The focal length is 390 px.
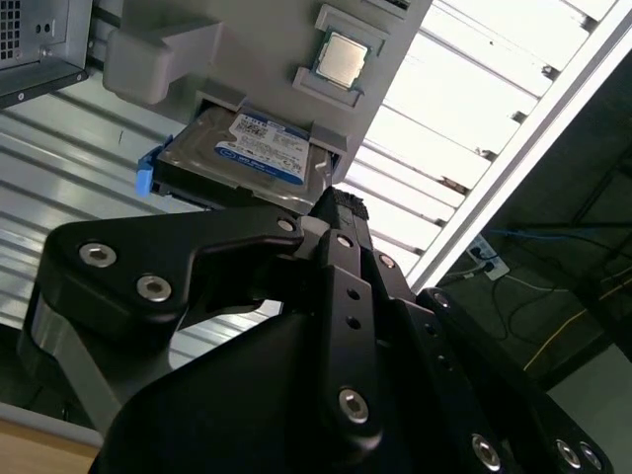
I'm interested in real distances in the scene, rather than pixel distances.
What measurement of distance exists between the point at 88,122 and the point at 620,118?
1.350m

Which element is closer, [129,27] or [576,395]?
[129,27]

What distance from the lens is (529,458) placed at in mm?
79

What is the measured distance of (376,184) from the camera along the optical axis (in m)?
0.381

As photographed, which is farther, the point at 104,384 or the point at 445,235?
the point at 445,235

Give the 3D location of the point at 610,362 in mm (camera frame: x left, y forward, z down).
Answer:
(-1185, 1547, 511)

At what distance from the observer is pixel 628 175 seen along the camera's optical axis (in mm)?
1192

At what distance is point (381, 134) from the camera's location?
0.355m

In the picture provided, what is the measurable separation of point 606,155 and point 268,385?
1443 millimetres

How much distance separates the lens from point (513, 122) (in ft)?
1.129

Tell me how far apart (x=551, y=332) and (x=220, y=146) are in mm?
1749

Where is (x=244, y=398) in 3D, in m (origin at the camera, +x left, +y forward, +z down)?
(0.012, 0.064, 0.027)

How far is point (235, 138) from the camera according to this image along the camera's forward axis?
266 mm

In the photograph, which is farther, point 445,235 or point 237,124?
point 445,235

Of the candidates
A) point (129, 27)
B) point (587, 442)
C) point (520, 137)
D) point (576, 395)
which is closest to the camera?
point (587, 442)

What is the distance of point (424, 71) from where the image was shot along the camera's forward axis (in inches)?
12.79

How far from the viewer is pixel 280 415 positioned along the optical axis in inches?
2.55

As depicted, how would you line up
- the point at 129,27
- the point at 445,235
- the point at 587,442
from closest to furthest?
the point at 587,442 < the point at 129,27 < the point at 445,235

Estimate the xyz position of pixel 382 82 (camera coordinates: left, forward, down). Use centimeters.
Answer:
(-5.6, 32.2, -12.6)

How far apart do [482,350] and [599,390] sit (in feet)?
6.265

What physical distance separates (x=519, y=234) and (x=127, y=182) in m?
1.263

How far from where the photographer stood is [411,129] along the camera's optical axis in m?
0.352

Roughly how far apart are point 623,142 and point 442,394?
4.694 ft
